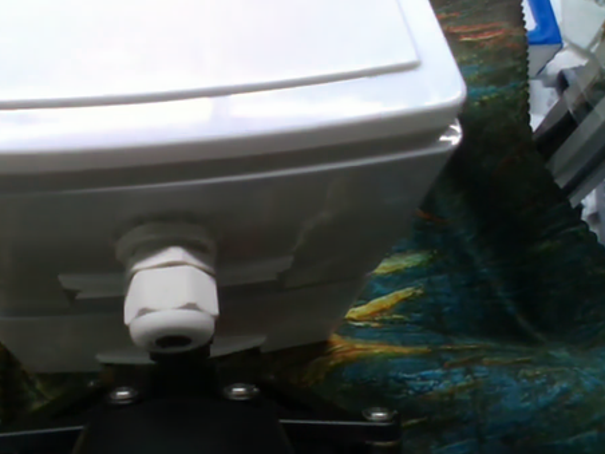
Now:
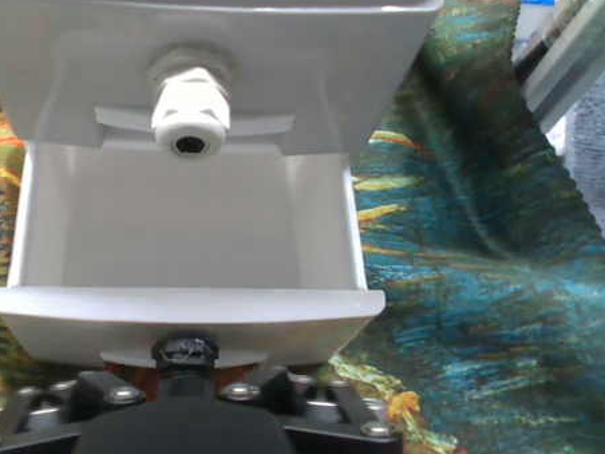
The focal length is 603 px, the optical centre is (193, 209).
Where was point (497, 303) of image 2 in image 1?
[543, 410]
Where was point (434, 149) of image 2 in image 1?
[445, 219]
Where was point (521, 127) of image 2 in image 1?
[547, 202]
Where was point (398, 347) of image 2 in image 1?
out of view
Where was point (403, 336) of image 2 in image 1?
[443, 453]
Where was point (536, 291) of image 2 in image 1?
[584, 388]
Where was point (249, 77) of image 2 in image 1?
[235, 238]
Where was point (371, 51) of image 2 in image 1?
[375, 197]
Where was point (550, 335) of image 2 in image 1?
out of view
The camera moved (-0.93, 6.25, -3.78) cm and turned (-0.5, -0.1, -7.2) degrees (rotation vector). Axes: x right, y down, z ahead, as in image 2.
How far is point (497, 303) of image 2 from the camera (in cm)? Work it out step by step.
In image 1: (543, 410)
Lens distortion: small
Without the rotation = (543, 410) rotated by (0.5, 0.1, 7.2) degrees = (516, 447)
Shift in y = 447 − 303 = 144 px
Pixels from centre = 447 − 209 = 238 px
Depth = (focal length × move down − pixels from centre × move ahead) / shift = (603 × 6.25 − 238 × (-3.78)) / 144 = (3768.75 − (-899.64)) / 144 = 4668.39 / 144 = 32.4 cm
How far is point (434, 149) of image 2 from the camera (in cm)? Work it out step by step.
In image 1: (445, 219)
Lens distortion: small
Without the rotation = (445, 219) rotated by (0.5, 0.1, 7.2) degrees = (443, 245)
Shift in y = 245 − 149 = 96 px
Pixels from centre = 245 − 209 = 36 px
Depth = (focal length × move down − pixels from centre × move ahead) / shift = (603 × 6.25 − 36 × (-3.78)) / 96 = (3768.75 − (-136.08)) / 96 = 3904.83 / 96 = 40.7 cm
